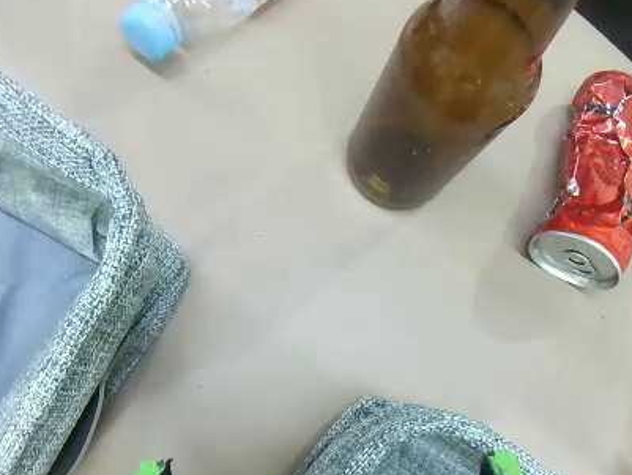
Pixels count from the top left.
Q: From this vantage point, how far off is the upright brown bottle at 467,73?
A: 7.4 inches.
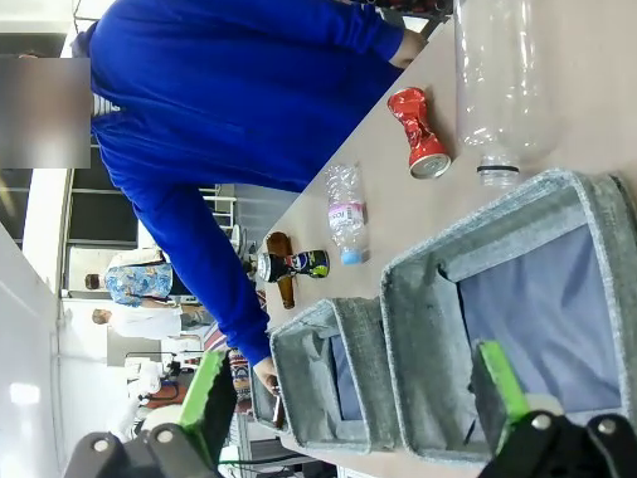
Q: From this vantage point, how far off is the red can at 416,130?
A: 21.2 inches.
